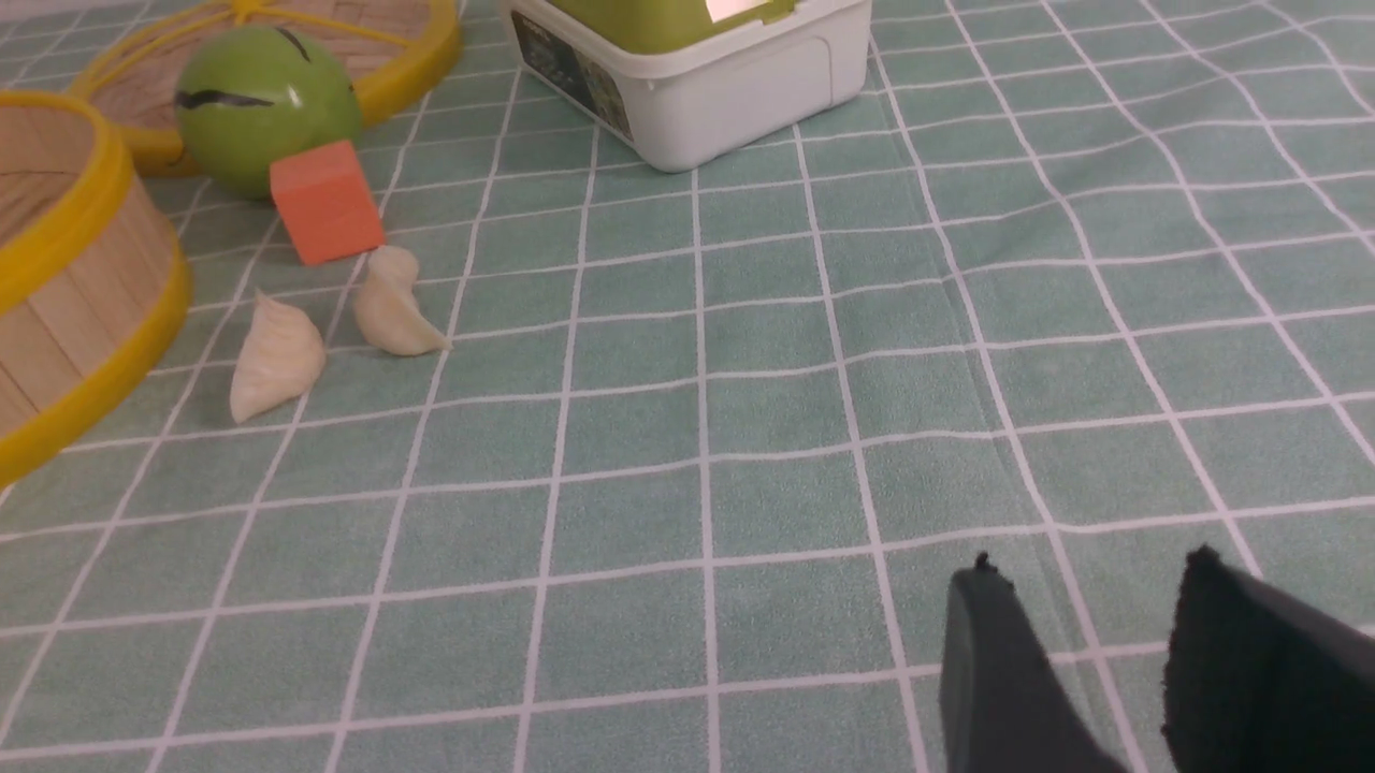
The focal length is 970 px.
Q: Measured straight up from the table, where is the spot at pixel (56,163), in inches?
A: 1.5 in.
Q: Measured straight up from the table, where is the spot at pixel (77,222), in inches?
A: 2.4 in.
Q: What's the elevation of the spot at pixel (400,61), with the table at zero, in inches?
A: 0.7 in.
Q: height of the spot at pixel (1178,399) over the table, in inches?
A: 0.0 in.
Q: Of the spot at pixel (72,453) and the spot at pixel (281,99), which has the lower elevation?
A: The spot at pixel (72,453).
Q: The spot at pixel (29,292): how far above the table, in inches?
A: 2.1 in.
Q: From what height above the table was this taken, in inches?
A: 8.6 in.
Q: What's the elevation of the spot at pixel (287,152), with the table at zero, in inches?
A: 1.4 in.
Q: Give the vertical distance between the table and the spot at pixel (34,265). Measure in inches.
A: 2.3 in.
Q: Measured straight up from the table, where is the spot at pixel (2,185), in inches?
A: 1.2 in.
